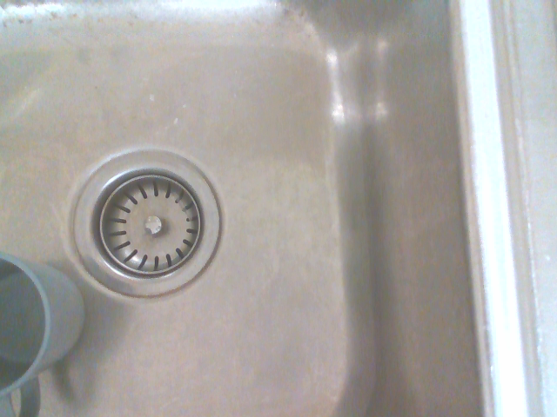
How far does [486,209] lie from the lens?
20.3cm

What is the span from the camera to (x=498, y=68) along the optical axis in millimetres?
207

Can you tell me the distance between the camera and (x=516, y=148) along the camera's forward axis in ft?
0.67

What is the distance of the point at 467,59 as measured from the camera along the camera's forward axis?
0.21 m

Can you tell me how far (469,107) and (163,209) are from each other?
183 millimetres

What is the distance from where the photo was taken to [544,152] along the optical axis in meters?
0.21

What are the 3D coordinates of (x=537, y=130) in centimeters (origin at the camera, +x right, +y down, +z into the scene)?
(10.0, -2.8, 20.7)

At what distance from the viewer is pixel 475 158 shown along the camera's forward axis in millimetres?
204

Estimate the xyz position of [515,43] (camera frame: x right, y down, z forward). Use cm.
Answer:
(9.2, -6.3, 20.8)

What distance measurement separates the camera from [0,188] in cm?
31.0

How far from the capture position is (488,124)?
0.673ft

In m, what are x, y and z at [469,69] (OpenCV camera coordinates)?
(0.074, -0.052, 0.206)

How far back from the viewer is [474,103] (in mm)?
205
